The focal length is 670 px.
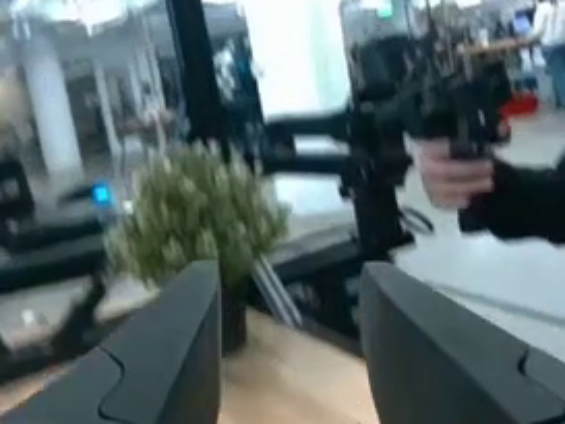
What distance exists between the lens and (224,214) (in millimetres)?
626

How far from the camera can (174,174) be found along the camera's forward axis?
61.9cm

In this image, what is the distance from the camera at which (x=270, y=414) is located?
19.04 inches

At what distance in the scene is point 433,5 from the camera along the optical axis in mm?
3803

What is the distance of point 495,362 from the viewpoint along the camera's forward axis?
0.074 meters

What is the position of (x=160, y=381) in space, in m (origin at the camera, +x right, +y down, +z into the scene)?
(-0.012, 0.017, 0.067)

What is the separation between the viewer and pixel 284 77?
359.5 centimetres

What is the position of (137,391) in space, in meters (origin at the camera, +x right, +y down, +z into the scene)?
(-0.014, 0.017, 0.065)

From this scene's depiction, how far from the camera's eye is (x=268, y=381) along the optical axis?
1.724 feet

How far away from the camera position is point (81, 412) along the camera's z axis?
60 millimetres

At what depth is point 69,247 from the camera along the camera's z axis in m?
0.796

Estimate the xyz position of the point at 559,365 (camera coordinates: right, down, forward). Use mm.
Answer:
(29, 16, 74)

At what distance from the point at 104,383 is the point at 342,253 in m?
0.784
